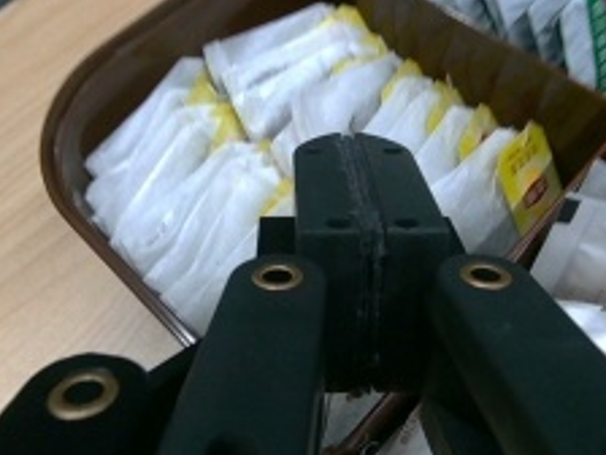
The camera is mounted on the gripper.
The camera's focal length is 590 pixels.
> Could you tell me how far apart the spot at (123, 136) and the spot at (358, 431) really are?
approximately 0.113 m
> Could you tell me how far apart the spot at (439, 377) and the spot at (209, 60) really are?
approximately 0.151 m
> Could you tell me how far apart the spot at (50, 396) and the spot at (201, 272) really are?
approximately 0.106 m
> How much farther from the camera is the spot at (123, 136) than the spot at (358, 431)?
approximately 0.054 m
> If I'm looking through this camera, how far away is the spot at (104, 33)?
approximately 0.268 m
> The spot at (439, 377) or the spot at (209, 60): which one is farther away from the camera?
the spot at (209, 60)
> Depth of the spot at (201, 272) minus depth of the spot at (50, 396)?
approximately 0.106 m
